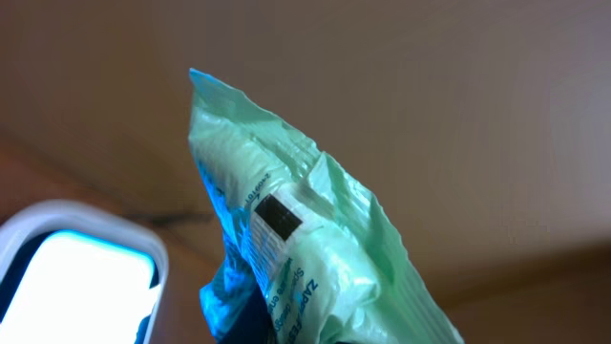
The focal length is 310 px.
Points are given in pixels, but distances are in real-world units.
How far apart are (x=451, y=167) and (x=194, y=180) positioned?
0.24 m

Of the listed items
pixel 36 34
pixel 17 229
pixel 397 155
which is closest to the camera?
pixel 17 229

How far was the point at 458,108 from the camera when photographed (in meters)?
0.24

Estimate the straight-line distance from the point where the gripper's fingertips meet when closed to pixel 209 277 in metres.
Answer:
0.31

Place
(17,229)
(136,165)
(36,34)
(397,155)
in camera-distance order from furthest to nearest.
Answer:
1. (397,155)
2. (136,165)
3. (36,34)
4. (17,229)

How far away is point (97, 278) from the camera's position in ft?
0.47

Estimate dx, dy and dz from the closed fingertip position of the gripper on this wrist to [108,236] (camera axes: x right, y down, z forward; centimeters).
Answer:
(-9.7, -0.2, 5.9)

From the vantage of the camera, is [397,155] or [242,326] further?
[397,155]

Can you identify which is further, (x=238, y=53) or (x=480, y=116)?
(x=480, y=116)

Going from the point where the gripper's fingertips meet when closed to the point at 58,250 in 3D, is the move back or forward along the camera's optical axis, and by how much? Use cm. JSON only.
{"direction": "forward", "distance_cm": 3.6}

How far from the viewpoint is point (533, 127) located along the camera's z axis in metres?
0.28

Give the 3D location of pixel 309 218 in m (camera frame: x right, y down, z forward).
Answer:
(0.002, 0.011, 0.073)

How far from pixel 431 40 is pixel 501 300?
22.81 inches

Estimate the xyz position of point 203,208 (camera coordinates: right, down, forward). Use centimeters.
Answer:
(-9.6, 3.7, 30.2)

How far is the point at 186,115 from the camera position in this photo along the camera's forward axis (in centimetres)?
21.4

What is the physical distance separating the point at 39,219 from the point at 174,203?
15.9 cm

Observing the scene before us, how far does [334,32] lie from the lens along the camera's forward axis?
18.3 centimetres

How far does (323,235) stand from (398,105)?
0.616 feet

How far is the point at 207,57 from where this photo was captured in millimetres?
184

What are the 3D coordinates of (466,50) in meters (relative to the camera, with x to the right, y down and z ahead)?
(0.109, -0.081, 0.205)

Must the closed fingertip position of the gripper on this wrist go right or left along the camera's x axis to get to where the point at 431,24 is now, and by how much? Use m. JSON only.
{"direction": "right", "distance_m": 0.079}

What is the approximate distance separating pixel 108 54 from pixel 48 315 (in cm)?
13.4

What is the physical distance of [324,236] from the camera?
71mm

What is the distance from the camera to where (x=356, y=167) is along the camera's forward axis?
0.28 meters

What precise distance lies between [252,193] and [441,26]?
0.575 feet

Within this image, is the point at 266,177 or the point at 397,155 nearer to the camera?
the point at 266,177

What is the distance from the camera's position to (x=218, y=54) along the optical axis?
0.18 m
